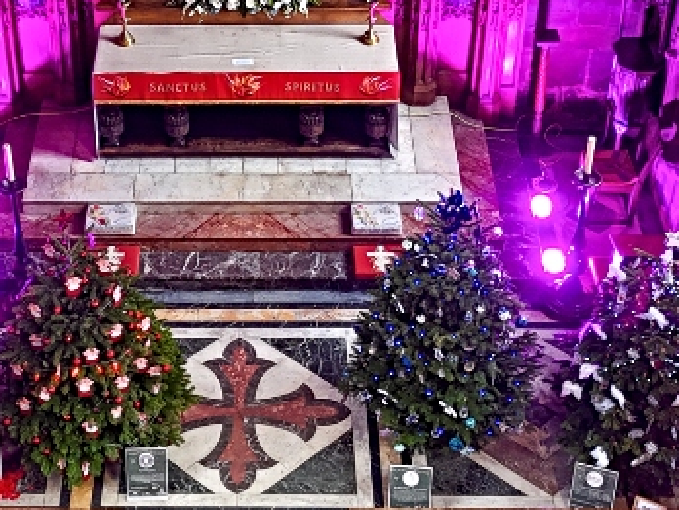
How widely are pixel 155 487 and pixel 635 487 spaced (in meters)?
4.17

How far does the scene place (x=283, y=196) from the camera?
16579 mm

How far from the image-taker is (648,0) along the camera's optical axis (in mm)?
17190

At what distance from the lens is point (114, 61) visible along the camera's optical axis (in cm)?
1637

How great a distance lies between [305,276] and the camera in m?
15.8

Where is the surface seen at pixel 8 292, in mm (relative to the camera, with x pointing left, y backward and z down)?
(3464, -15612, 386)

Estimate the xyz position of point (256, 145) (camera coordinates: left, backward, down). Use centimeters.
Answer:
(94, -1718, -124)

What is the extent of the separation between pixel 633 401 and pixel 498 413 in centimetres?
113

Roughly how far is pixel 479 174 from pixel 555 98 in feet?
6.10

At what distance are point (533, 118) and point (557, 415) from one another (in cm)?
524

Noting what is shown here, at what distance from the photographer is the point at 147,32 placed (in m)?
16.9

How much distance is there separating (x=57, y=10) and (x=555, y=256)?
6.45m

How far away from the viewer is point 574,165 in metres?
17.7

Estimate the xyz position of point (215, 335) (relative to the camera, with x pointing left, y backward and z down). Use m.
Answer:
(1.24, -15.10, 0.80)

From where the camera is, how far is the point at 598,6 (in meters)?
17.9

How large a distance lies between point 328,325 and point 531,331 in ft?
6.60

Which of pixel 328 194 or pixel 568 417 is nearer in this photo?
pixel 568 417

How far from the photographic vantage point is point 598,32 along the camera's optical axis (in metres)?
18.2

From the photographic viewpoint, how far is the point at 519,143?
18.2 m

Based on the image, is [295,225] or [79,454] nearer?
[79,454]

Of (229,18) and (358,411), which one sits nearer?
(358,411)
